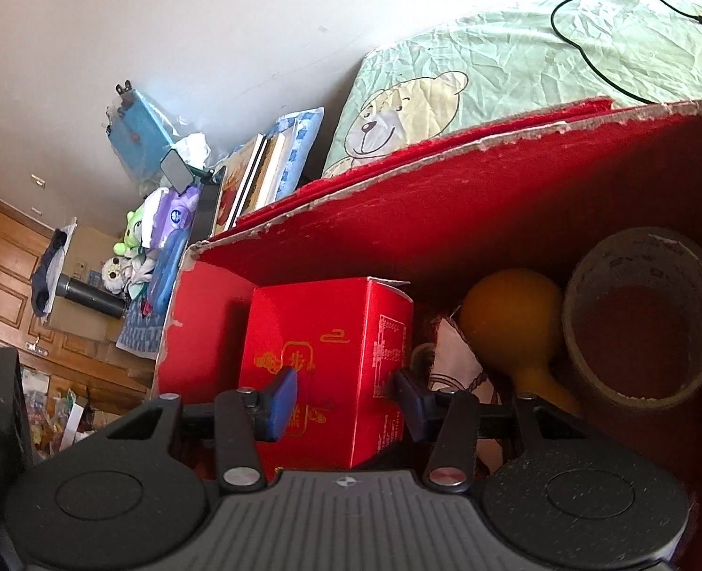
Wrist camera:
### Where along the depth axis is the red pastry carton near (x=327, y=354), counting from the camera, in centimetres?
13.7

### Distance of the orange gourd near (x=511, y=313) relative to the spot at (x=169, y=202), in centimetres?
66.8

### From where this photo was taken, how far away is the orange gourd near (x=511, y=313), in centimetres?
15.0

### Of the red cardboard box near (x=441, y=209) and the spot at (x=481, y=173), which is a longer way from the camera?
red cardboard box near (x=441, y=209)

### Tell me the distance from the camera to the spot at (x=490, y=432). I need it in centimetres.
8.4

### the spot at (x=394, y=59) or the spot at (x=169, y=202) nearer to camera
spot at (x=394, y=59)

